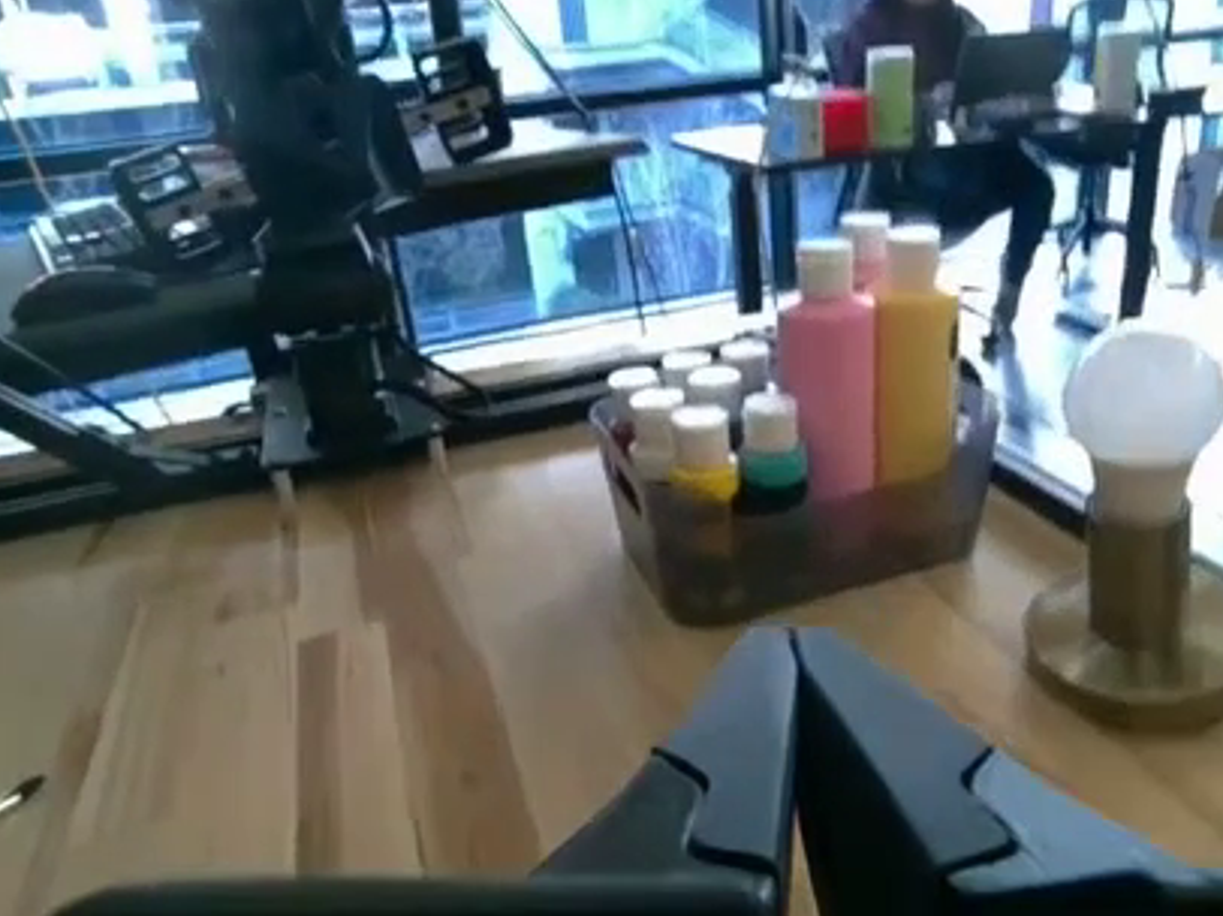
Would the pink bottle at x=829, y=317 sit on the left once the photo is rotated through 180 degrees? yes
Scanning sideways across the image, starting from which edge, left or right, would the pink bottle at x=829, y=317 turn up later? left
